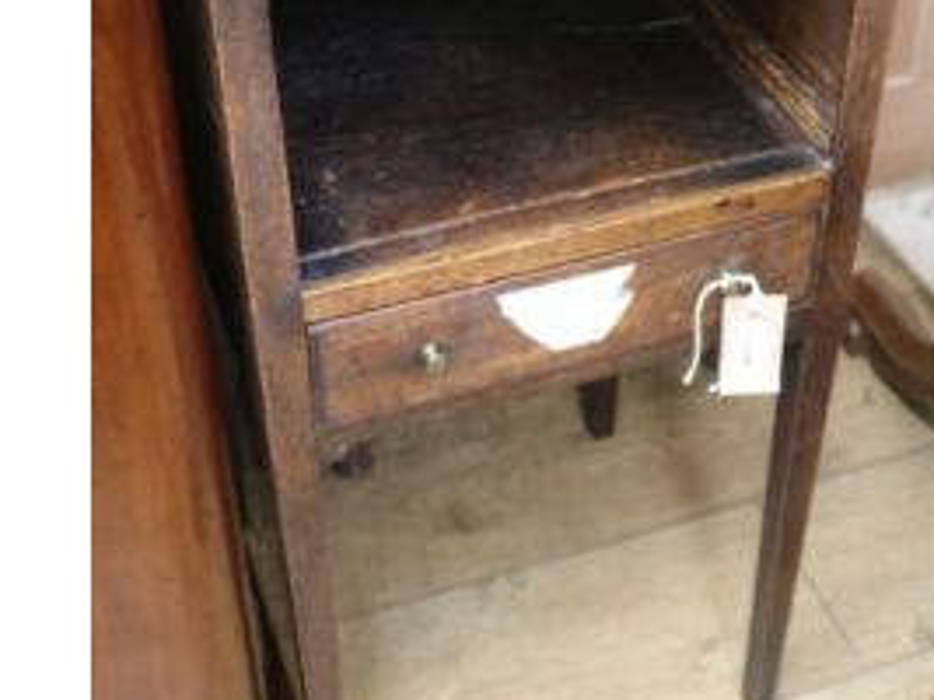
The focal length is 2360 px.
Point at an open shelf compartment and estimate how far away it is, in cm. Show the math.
Pixel: (515, 106)
Endpoints: (285, 120), (816, 134)
Span in pixels = sqrt((816 - 285)^2 + (134 - 120)^2) = 531 px
Actual span: about 32.9 cm
Depth = focal length * actual span / span in pixels = 2360 * 32.9 / 531 = 146.2 cm
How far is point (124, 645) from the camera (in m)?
1.430
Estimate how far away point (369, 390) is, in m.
1.387
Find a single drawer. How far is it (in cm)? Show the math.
Pixel: (540, 320)
Endpoints: (316, 383), (813, 246)
Span in pixels = sqrt((813 - 316)^2 + (383 - 246)^2) = 516 px
Actual span: about 30.5 cm
Depth = focal length * actual span / span in pixels = 2360 * 30.5 / 516 = 139.5 cm
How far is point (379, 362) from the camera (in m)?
1.376
